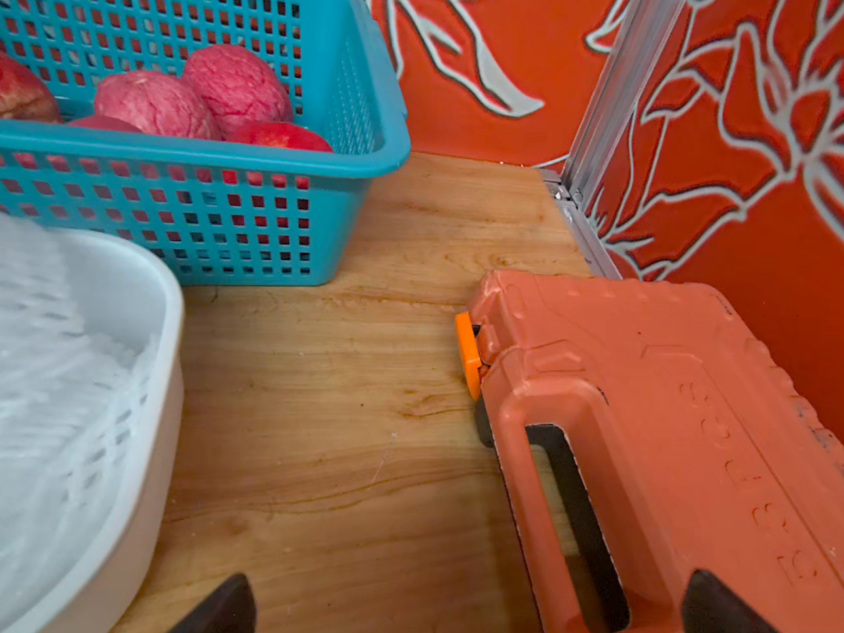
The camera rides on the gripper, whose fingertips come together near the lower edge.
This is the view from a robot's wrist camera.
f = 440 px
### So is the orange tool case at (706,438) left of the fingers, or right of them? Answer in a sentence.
The orange tool case at (706,438) is positioned to the gripper's right.

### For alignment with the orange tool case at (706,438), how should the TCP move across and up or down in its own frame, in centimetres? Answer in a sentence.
The sideways and vertical offset from the gripper's axis to the orange tool case at (706,438) is 11.6 centimetres right and 5.0 centimetres down.

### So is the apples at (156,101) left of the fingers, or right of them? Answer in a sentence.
The apples at (156,101) is positioned to the gripper's left.

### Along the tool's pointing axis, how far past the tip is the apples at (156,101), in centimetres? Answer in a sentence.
The approach depth from the fingertips to the apples at (156,101) is about 23.6 centimetres.

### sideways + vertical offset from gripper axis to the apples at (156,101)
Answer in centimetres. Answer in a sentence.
Aligning the claw with the apples at (156,101) in the gripper's own frame takes 19.4 centimetres left and 9.2 centimetres up.

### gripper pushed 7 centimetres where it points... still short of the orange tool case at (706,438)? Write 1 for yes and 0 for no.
1

